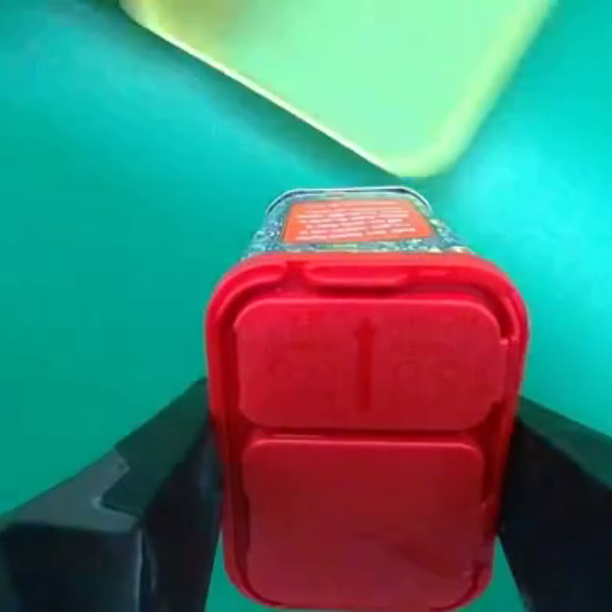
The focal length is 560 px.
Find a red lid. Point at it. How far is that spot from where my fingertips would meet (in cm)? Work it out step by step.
Where the fingertips would meet: at (352, 404), depth ≈ 10.9 cm
Red lid: at (366, 342), depth ≈ 7.7 cm
Forward = object depth − fingertip depth = 7.7 − 10.9 = -3.2 cm
Right of the fingertips ≈ -0.1 cm
Down from the fingertips ≈ -1.4 cm
Distance = √(forward² + right² + down²) = √((-3.2)² + (-0.1)² + (-1.4)²) = 3.5 cm
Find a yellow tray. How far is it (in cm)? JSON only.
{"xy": [388, 68], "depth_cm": 22.9}
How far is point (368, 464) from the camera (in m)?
0.08
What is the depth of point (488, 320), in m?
0.07
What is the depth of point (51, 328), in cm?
28.1
